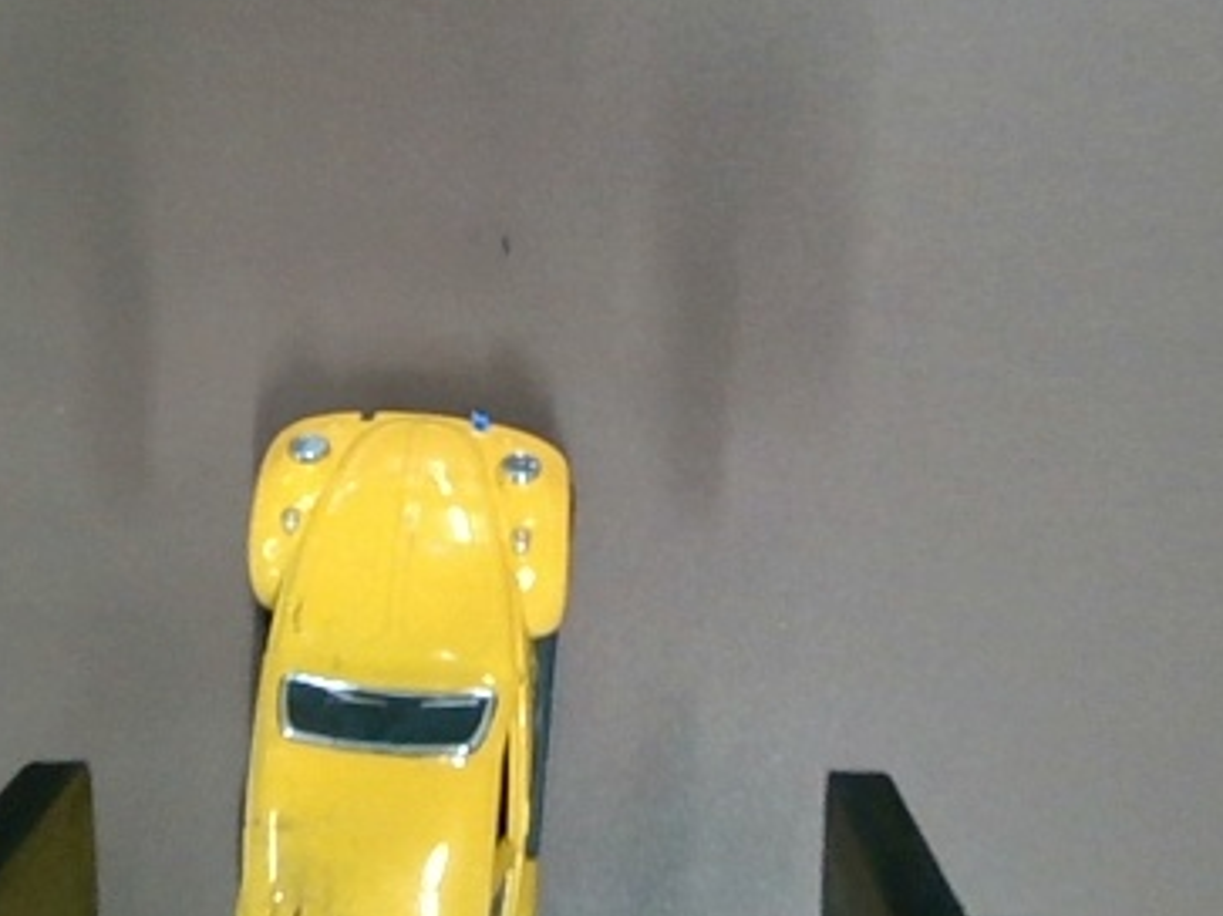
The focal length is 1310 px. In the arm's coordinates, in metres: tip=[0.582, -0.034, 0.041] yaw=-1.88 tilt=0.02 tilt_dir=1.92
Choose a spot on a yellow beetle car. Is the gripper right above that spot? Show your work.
Yellow beetle car: pixel (409, 533)
Where the gripper would land: (481, 736)
Error right in the picture: about -0.010 m
Error up in the picture: about 0.027 m
Picture right, in the arm's axes = (cos(yaw), sin(yaw)) = (cos(-1.88), sin(-1.88)) = (-0.304, -0.953)
Picture up, in the arm's axes = (-sin(yaw), cos(yaw)) = (0.953, -0.304)
Move = error right * picture right + error up * picture up = -0.010 * (-0.304, -0.953) + 0.027 * (0.953, -0.304) = (0.029, 0.001) m
Target = tip + move = (0.582, -0.034) + (0.029, 0.001) = (0.611, -0.033) m
Distance to move = sqrt(0.029^2 + 0.001^2) = 0.029 m
Lined up (within 0.02 m)? 0.029 >= 0.02, so no
